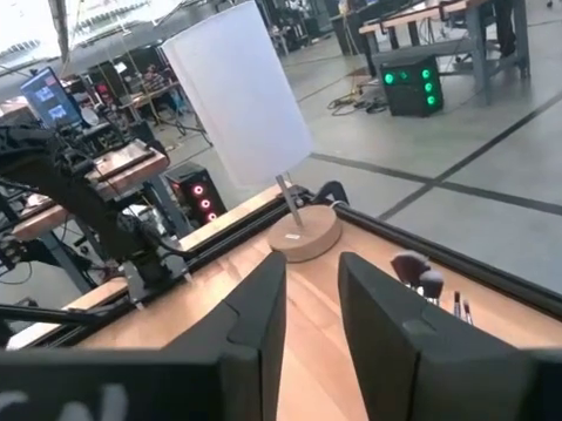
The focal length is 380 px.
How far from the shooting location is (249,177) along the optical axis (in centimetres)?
60.2

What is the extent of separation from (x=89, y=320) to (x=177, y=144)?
143.57 inches

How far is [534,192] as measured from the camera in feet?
6.279

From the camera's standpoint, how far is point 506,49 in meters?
3.194

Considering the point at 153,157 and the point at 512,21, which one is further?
the point at 512,21

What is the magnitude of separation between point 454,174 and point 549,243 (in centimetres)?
81.7

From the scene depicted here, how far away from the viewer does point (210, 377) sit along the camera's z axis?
3.5cm

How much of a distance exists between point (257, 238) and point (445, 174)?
1.918 m

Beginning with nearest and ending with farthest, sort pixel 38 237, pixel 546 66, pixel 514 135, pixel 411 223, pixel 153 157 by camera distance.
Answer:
pixel 38 237 < pixel 153 157 < pixel 411 223 < pixel 514 135 < pixel 546 66

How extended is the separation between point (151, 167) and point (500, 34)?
9.927 feet

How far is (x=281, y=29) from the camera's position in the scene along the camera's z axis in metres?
5.038

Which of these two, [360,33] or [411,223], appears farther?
[360,33]

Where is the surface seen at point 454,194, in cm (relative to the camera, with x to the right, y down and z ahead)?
(97.8, -9.2, 216.2)

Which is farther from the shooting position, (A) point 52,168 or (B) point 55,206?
(B) point 55,206

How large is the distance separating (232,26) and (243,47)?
0.029m

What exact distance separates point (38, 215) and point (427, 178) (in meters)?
2.113

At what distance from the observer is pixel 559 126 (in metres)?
2.391

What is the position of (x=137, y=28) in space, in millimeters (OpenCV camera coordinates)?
(-1558, -1975, 4145)

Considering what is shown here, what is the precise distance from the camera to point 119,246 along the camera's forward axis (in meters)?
0.687

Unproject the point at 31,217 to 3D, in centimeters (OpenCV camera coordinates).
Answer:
(-104.6, 3.0, 159.3)

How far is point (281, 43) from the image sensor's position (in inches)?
199.90

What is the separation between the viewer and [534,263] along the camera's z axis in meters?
1.545

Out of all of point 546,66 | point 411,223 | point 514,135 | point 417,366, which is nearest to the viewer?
point 417,366
